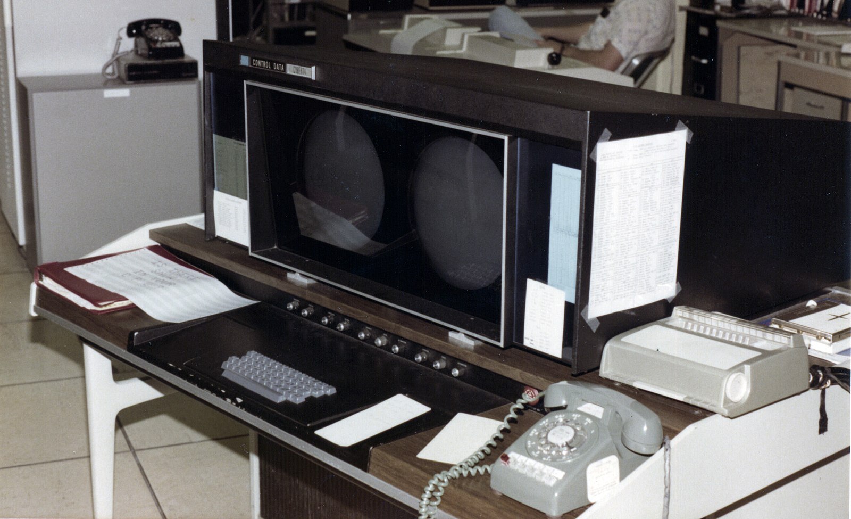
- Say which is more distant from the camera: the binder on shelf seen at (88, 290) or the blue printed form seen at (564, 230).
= binder on shelf
